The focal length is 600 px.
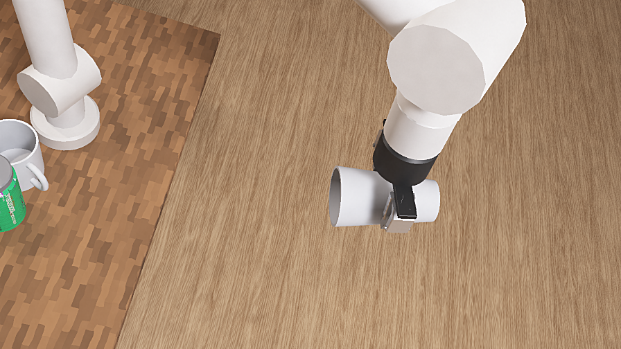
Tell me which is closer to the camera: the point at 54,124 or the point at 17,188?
the point at 17,188

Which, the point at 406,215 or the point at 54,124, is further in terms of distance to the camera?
the point at 54,124

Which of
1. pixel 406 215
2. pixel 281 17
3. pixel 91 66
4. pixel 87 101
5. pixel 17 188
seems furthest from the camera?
pixel 281 17

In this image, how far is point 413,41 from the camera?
45.8cm

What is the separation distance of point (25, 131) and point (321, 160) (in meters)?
1.191

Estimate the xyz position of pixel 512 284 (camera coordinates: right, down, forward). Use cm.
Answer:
(66.0, 35.9, 197.1)

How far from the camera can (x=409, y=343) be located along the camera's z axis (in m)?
1.775

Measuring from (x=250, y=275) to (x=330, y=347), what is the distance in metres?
0.306

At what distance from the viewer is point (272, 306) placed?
172.6 cm

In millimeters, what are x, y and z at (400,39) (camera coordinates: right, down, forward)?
(69, -104, 464)

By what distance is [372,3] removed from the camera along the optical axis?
1.551 ft

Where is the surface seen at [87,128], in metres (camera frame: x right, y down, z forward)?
(-0.368, -0.076, 0.998)

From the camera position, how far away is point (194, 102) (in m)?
1.122

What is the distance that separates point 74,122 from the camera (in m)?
0.985

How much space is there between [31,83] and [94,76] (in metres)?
0.091

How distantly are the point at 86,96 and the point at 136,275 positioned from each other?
32.5 cm

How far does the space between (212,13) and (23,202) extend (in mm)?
1482

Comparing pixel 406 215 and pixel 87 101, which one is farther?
pixel 87 101

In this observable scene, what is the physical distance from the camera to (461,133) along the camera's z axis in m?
2.253

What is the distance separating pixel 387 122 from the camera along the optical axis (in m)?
0.570

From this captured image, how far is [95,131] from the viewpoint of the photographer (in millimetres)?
1020

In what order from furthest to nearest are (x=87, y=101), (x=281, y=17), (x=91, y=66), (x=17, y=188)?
(x=281, y=17), (x=87, y=101), (x=91, y=66), (x=17, y=188)

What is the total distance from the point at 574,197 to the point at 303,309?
1155 millimetres
